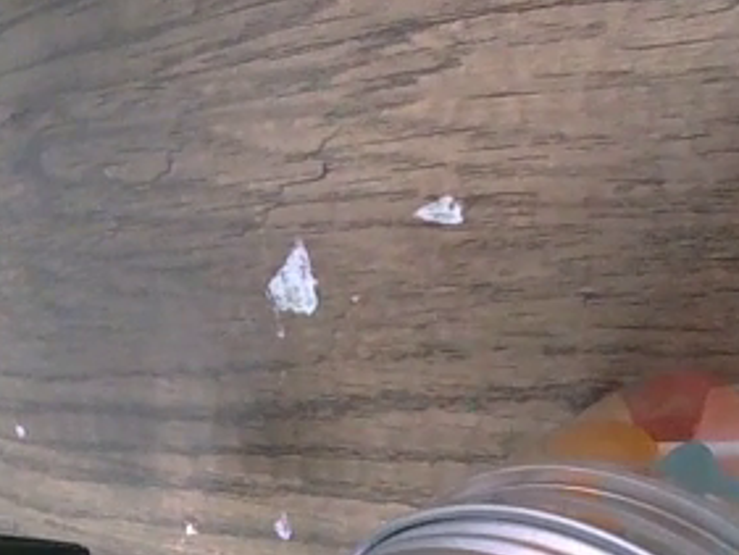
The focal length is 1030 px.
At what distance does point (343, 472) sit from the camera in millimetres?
221

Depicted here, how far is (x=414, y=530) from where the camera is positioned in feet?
0.399

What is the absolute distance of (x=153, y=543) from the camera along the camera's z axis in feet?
0.890

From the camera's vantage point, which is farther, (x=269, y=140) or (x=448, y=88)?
(x=269, y=140)

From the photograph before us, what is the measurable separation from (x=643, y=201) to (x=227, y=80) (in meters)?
0.095

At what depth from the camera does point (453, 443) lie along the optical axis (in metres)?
0.199

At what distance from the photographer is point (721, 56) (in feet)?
0.490

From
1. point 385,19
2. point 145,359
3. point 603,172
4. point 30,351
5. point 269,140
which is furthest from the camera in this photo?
point 30,351

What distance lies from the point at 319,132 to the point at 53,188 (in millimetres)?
90

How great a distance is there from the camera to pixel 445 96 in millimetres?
183

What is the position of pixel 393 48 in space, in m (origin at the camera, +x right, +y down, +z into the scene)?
(0.005, -0.041, 0.189)

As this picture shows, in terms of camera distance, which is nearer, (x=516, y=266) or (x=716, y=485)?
(x=716, y=485)

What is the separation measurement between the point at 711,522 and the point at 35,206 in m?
0.204

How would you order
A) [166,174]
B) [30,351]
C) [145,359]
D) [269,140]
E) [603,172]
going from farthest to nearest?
[30,351]
[145,359]
[166,174]
[269,140]
[603,172]

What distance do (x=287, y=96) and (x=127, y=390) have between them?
0.095 m

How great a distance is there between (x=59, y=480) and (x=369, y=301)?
0.436 ft

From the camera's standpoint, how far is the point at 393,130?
193mm

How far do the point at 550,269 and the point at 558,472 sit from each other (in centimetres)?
5.9

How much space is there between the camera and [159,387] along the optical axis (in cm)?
25.5

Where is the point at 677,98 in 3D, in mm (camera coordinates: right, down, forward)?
(47, -28, 155)

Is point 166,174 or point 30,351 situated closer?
point 166,174

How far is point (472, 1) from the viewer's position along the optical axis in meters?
0.176

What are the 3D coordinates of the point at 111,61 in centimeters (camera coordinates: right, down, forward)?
(-5.6, -4.7, 24.0)
